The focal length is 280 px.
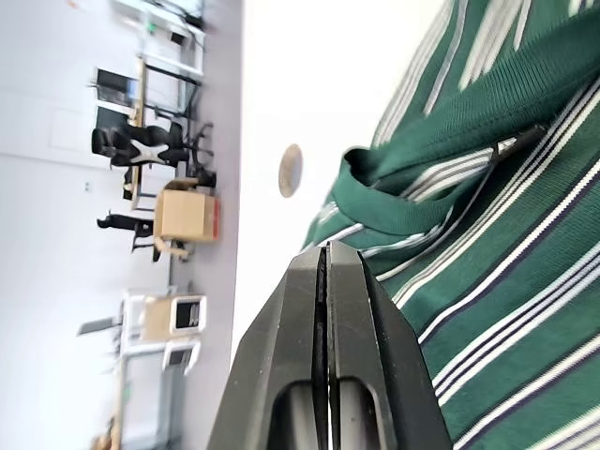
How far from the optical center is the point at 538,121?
0.375 ft

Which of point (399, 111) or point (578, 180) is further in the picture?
point (399, 111)

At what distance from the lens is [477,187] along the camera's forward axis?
0.13 metres

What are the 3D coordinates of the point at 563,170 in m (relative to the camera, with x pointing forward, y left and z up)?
(0.109, -0.098, 0.027)

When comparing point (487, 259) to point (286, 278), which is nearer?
point (286, 278)

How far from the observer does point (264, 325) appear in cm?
6.3

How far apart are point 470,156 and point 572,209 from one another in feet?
0.15

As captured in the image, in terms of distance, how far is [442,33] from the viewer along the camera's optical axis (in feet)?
0.54

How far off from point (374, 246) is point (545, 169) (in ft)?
0.26

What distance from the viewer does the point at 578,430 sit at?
106 mm

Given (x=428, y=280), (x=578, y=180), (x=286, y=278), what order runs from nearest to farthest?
(x=286, y=278), (x=578, y=180), (x=428, y=280)

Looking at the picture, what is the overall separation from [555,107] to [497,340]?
0.10 m

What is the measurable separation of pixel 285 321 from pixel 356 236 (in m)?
0.11

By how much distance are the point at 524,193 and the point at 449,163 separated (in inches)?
1.34

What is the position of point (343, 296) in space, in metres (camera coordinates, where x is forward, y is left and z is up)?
(0.066, -0.008, -0.013)

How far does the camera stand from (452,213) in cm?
13.7

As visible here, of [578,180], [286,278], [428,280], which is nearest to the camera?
[286,278]

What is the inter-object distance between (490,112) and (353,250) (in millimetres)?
92

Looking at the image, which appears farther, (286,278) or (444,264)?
(444,264)

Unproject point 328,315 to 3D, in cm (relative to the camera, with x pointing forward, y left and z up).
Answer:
(6.6, -0.5, -1.8)

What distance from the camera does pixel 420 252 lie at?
0.15m

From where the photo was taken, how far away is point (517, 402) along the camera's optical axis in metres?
0.12

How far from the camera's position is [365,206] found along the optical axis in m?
0.15
